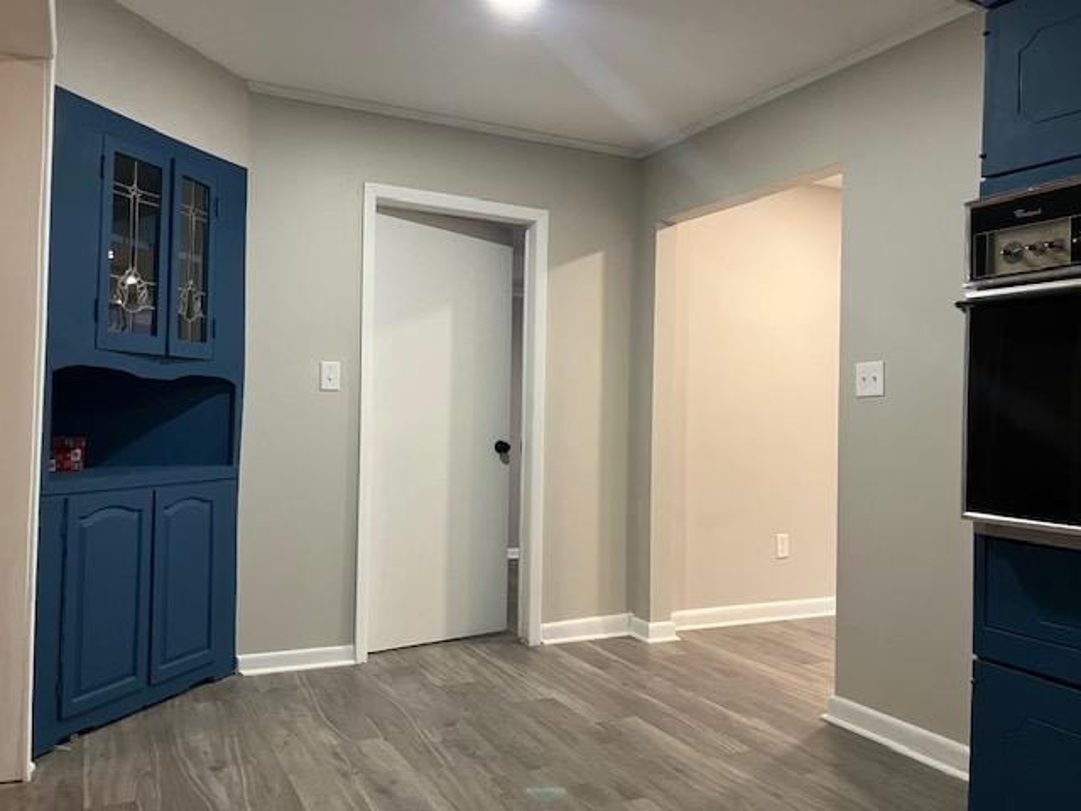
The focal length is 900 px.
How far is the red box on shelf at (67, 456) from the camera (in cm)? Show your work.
Endpoints: (49, 454), (86, 454)
Physical size ≈ 13.0 cm
Size in pixels = 86 - 49 = 37 px
Depth = focal length * physical size / size in pixels = 900 * 13.0 / 37 = 316.2 cm
